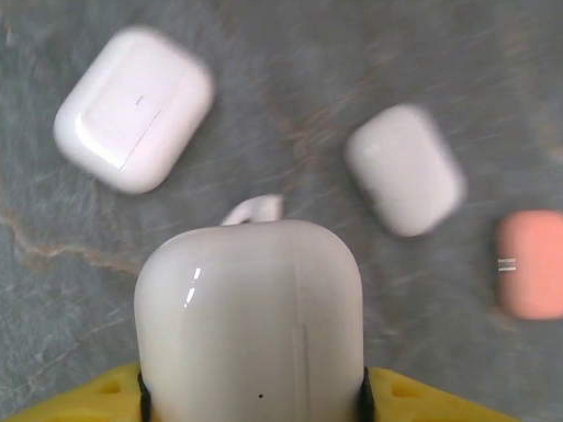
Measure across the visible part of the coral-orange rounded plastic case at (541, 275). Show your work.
True size ≈ 5.8 cm
Edges: (537, 211), (544, 319)
Size in pixels = √((544 - 537)² + (319 - 211)²) = 108 px
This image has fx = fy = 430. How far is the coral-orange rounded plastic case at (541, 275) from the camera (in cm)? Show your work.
Distance from the camera = focal length · true size / size in pixels = 430 · 5.8 / 108 = 23.1 cm
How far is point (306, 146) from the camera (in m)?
0.202
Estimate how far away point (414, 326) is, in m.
0.216
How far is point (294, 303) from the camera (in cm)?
7.7
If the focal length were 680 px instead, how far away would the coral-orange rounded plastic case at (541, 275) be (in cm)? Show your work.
Distance from the camera = focal length · true size / size in pixels = 680 · 5.8 / 108 = 36.5 cm
